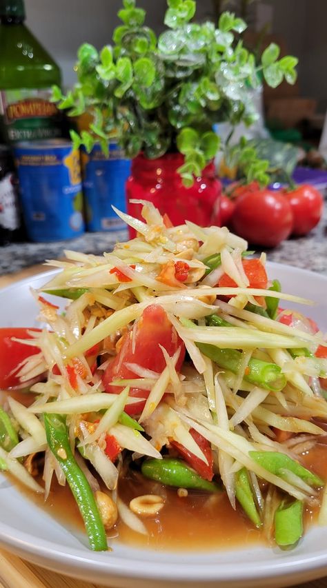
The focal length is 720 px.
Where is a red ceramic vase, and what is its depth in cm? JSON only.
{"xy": [174, 191], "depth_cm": 61.2}
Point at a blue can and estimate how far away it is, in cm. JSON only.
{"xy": [50, 189], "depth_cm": 70.8}
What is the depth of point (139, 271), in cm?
40.9
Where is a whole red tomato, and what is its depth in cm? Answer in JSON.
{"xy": [263, 218], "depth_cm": 69.6}
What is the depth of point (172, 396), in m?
0.390
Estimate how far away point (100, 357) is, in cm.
41.4
